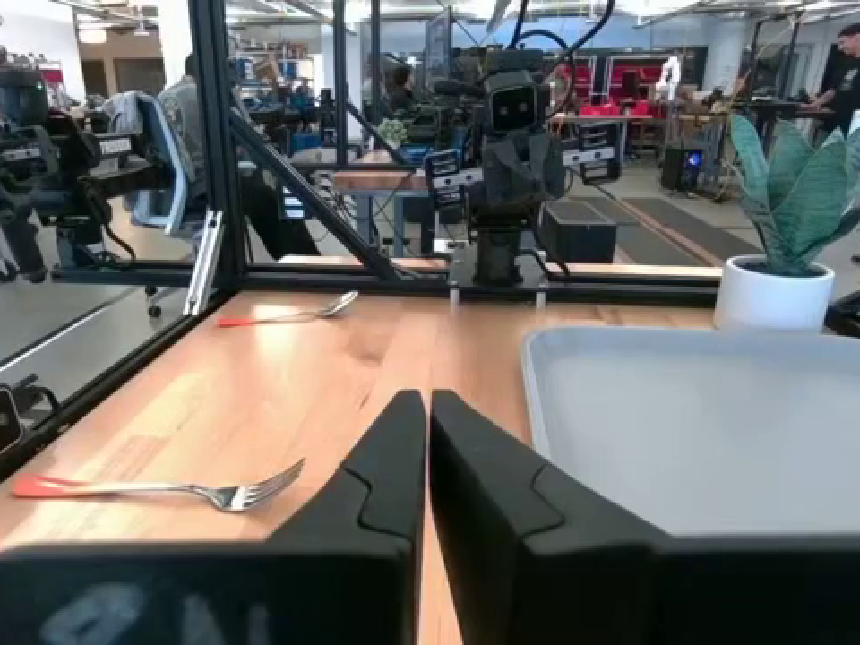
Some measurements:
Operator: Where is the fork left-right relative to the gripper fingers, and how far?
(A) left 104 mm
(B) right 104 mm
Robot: A
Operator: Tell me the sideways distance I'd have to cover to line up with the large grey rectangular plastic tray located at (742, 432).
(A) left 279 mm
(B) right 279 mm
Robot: B
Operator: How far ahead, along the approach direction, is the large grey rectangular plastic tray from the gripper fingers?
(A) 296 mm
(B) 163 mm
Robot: A
